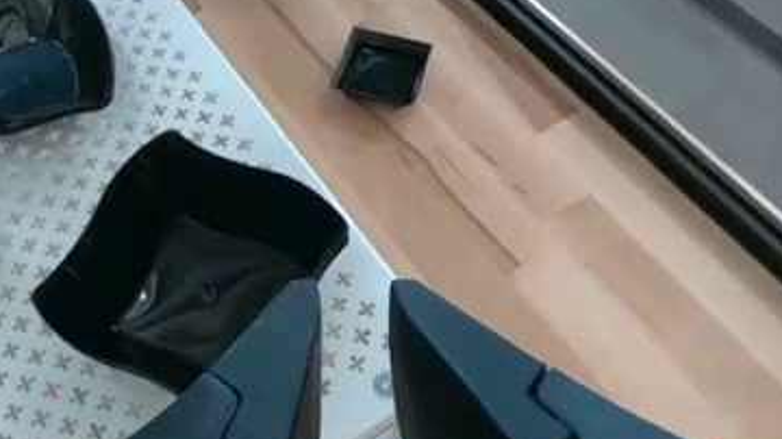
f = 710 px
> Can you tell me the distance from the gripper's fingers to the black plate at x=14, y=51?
26.9 centimeters
